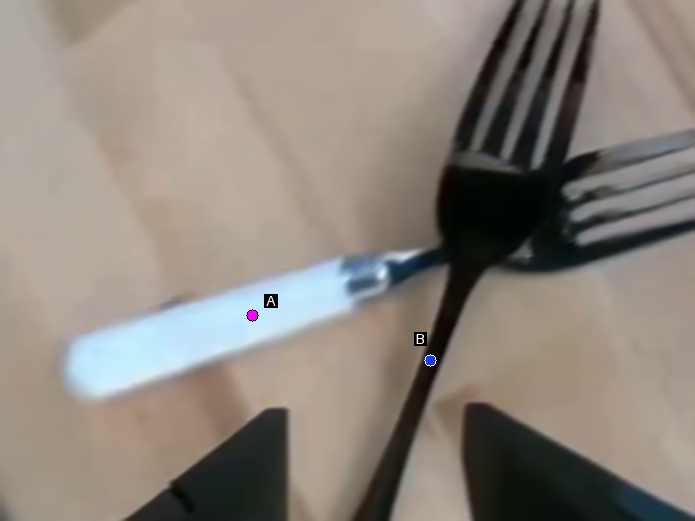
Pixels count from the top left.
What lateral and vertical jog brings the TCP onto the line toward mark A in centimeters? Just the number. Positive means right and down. (-2.8, -0.3)
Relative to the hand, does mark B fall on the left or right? right
